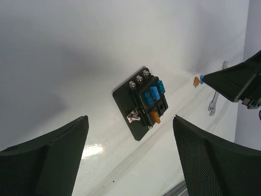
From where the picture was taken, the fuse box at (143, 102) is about 20.4 cm away.
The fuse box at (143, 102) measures 6.9 cm across.
